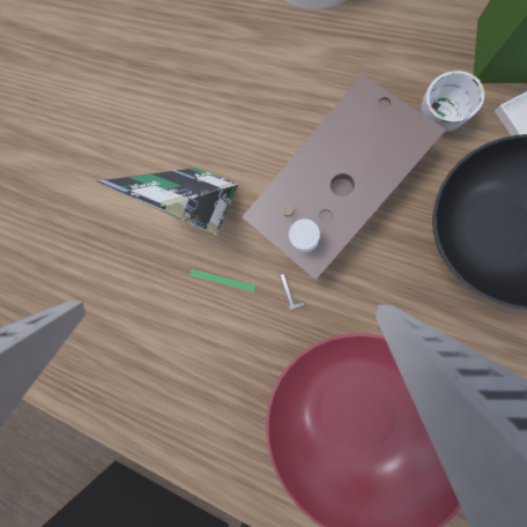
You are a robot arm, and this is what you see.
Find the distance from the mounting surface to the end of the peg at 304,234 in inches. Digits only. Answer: 1.1
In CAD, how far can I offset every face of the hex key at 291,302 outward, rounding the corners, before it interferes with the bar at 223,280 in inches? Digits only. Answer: 1.2
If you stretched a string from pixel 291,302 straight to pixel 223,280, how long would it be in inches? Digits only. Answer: 3.5
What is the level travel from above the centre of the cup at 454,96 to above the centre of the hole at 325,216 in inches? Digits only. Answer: 7.0
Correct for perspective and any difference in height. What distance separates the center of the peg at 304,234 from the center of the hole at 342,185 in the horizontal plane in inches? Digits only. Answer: 2.7
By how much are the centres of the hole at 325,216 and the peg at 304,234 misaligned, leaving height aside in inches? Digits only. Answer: 1.2
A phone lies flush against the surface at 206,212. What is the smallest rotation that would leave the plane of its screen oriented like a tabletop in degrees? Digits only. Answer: 90
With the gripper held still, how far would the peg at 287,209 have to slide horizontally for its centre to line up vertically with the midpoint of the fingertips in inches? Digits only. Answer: 3.3
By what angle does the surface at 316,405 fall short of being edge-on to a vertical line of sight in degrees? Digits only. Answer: 81
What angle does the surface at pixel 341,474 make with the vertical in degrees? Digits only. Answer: 52
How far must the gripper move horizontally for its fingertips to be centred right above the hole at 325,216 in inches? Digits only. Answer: 3.4
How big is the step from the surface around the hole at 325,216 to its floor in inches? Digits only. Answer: 0.2
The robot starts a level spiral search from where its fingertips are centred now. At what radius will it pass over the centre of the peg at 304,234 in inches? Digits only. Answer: 2.2
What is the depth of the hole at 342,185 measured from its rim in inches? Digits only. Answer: 0.6
